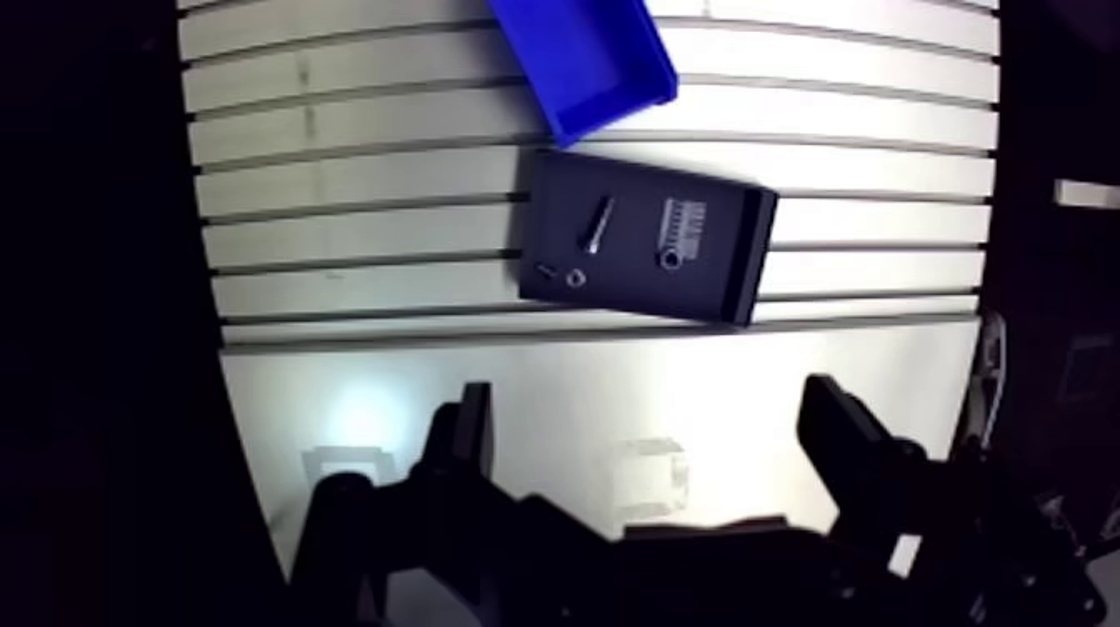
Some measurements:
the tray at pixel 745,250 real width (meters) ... 0.131
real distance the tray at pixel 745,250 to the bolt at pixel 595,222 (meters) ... 0.134
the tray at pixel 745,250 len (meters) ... 0.211
